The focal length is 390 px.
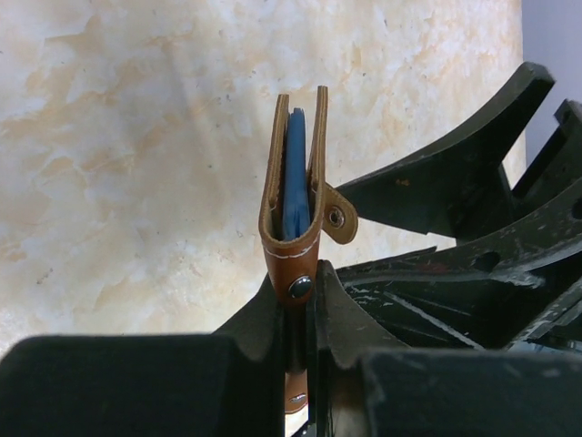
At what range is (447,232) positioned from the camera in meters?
0.223

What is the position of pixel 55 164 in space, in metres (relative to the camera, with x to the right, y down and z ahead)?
(-0.112, -0.026, 0.190)

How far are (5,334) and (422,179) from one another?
0.214m

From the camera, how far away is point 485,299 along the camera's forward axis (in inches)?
6.05

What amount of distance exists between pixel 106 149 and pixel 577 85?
70.9 centimetres

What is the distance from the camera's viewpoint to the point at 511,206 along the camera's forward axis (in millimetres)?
177

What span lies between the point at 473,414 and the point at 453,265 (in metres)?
0.117

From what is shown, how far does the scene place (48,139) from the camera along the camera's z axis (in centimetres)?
18.7

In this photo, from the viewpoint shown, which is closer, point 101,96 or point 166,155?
point 101,96

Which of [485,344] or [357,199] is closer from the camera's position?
[485,344]

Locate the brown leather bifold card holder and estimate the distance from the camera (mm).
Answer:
(294,205), 98 mm

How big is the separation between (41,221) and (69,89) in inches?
2.54

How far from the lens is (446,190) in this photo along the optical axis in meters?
0.205

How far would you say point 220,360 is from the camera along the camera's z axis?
1.55 inches

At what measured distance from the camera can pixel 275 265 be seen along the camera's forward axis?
0.092m

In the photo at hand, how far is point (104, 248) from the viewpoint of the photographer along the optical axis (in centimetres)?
20.8

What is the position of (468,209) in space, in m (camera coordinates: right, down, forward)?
(0.097, -0.005, 0.210)

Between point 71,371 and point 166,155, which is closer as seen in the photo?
point 71,371
